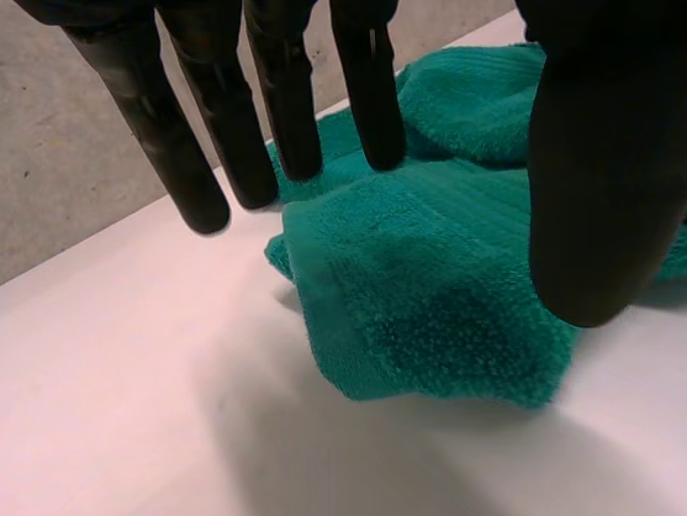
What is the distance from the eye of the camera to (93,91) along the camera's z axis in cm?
61.1

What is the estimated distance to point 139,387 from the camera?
24.9 cm

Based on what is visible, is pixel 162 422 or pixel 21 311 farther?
pixel 21 311

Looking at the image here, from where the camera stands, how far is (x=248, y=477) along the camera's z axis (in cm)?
17.0

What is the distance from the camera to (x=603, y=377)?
0.146m

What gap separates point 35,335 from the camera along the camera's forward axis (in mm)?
384

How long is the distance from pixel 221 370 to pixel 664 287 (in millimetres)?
191

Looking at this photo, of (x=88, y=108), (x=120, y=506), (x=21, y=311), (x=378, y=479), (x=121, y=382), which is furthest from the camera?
(x=88, y=108)

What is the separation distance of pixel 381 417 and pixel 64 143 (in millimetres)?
599

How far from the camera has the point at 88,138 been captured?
2.030 ft

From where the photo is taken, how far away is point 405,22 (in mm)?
788

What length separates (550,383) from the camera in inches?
5.64

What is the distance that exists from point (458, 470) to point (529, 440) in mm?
23

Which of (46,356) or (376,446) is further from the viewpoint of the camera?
(46,356)

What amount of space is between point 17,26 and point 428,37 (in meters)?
0.576

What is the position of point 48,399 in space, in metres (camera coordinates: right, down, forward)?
(-0.168, 0.081, 0.279)

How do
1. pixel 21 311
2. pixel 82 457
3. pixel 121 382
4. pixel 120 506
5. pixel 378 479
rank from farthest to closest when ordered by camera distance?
pixel 21 311
pixel 121 382
pixel 82 457
pixel 120 506
pixel 378 479

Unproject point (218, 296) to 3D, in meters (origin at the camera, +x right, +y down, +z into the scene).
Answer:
(-0.077, 0.024, 0.303)

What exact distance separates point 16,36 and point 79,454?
1.780 ft

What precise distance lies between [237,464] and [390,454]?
60 mm

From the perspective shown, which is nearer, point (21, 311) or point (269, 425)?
point (269, 425)

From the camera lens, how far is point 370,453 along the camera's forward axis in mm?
157

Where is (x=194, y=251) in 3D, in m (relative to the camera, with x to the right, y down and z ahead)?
(-0.121, -0.005, 0.399)
